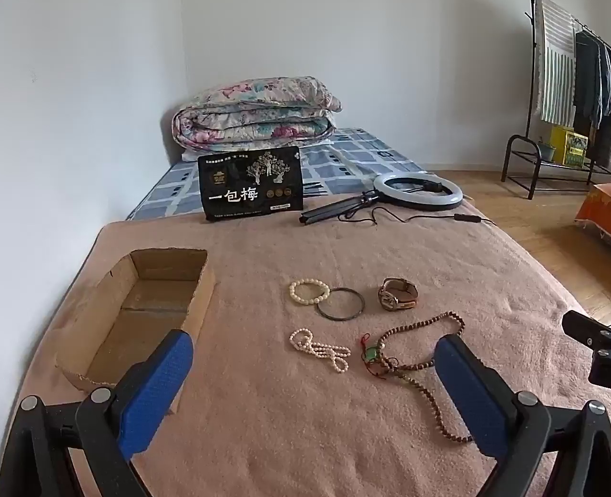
The surface at (117, 39) is how far from the surface at (431, 449)?
It's about 1206 mm.
What depth does the camera see the surface at (449, 438) at?
Somewhere near 238 mm.
From the camera, how far is the surface at (431, 449)?
Around 233 mm.
Which sits closer to the camera, the surface at (502, 304) or the surface at (117, 39), in this frame?
Should be the surface at (502, 304).
